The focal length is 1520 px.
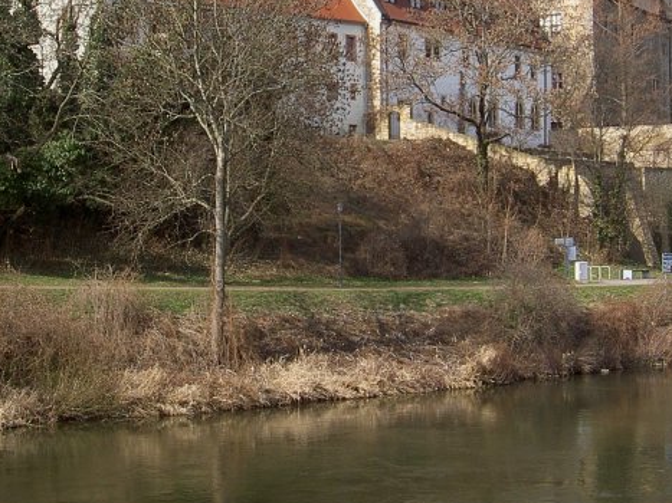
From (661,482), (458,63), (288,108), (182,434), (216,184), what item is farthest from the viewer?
(458,63)

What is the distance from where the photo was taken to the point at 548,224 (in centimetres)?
5044

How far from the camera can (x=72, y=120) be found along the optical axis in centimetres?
3602

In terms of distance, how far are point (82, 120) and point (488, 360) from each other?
11158 mm

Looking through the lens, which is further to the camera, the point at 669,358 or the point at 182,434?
the point at 669,358

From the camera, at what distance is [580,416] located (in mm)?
28999

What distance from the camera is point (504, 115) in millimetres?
55439

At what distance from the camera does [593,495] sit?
70.2ft

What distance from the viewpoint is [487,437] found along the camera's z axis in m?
26.3

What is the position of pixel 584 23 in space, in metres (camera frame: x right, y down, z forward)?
(11.09, -10.14, 67.22)

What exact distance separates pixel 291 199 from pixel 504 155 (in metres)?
16.2

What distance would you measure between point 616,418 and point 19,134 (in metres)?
16.1

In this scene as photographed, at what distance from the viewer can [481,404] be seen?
1204 inches

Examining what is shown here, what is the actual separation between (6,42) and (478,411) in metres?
14.9

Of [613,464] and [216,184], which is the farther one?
[216,184]

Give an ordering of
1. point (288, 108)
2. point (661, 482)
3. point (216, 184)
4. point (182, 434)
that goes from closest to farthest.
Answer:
point (661, 482)
point (182, 434)
point (216, 184)
point (288, 108)

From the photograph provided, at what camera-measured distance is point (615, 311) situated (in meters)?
38.1

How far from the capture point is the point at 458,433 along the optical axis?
26690 millimetres

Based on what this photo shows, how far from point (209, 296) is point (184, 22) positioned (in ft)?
19.2

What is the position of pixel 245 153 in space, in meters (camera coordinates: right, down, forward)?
(-1.98, -2.15, 33.10)

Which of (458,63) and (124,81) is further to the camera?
(458,63)

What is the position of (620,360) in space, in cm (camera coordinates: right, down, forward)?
(684, 259, 3688)

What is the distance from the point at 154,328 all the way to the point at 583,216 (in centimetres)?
2501
